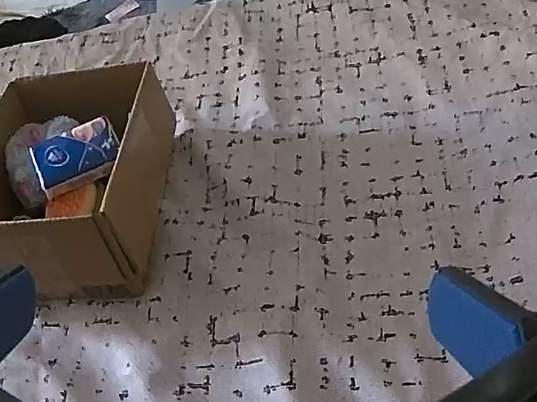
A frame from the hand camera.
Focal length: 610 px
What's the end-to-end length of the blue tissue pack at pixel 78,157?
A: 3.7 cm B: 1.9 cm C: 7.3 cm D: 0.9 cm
C
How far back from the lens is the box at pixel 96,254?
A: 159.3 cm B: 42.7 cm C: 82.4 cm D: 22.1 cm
B
